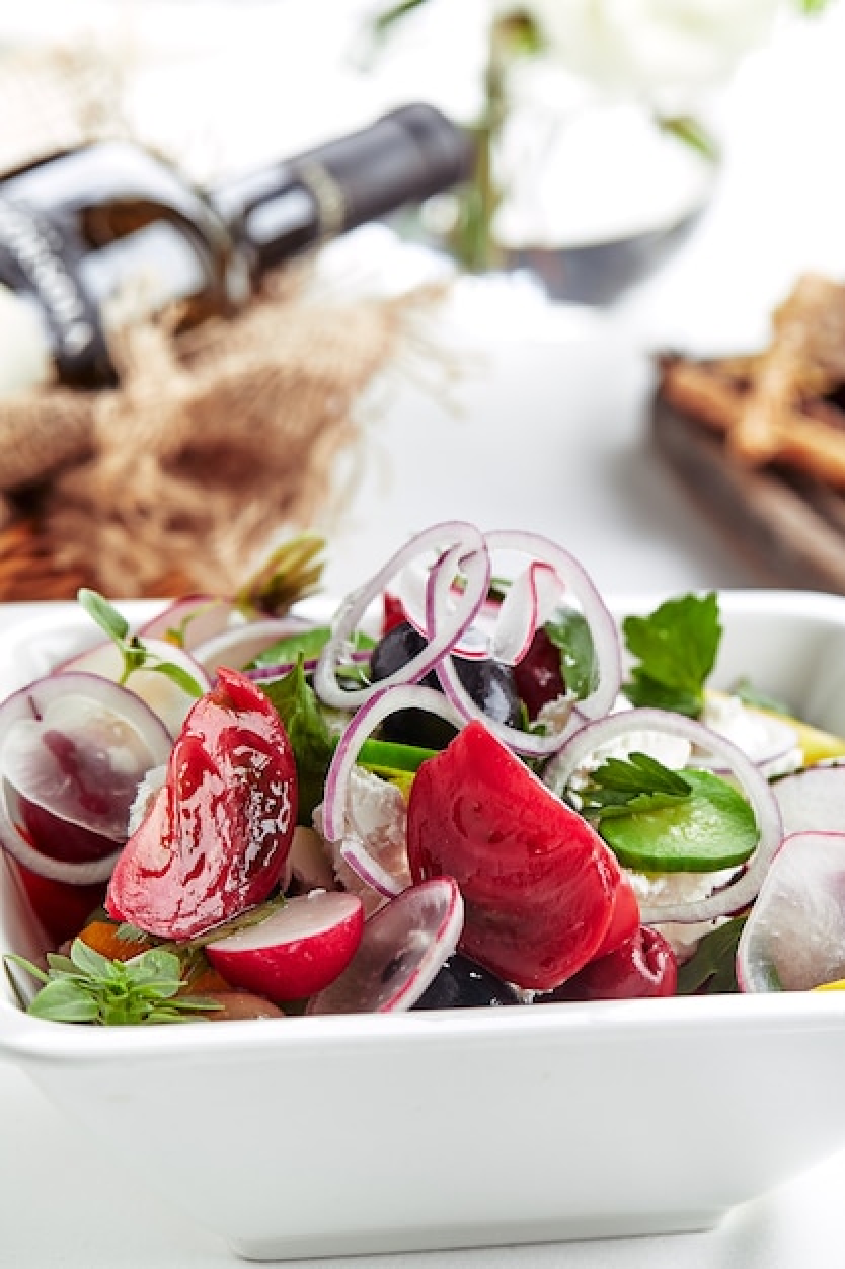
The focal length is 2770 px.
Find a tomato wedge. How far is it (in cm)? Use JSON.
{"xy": [211, 819], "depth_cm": 46.9}
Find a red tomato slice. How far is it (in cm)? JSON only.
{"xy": [513, 862], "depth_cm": 46.4}
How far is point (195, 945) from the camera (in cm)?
46.7
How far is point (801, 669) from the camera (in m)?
0.584
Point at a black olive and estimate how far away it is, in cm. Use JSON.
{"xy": [471, 674], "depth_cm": 49.8}
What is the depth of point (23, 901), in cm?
50.3
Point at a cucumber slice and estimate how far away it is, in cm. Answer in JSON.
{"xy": [685, 830], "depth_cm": 49.4}
